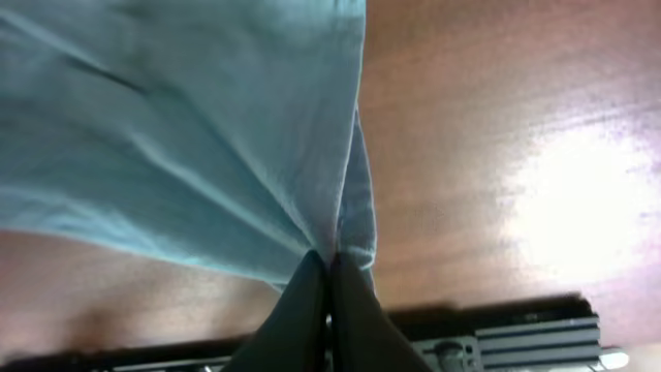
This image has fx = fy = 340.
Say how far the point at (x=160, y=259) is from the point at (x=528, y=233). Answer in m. It comes to 0.363 m.
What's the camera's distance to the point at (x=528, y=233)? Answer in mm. Depth: 282 mm.
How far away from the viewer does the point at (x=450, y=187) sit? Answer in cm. 27.8 cm or so.
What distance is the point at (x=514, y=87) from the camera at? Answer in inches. Estimated at 9.4 in.
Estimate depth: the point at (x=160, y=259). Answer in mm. It's roughly 363 mm from the lens.
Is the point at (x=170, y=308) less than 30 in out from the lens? Yes
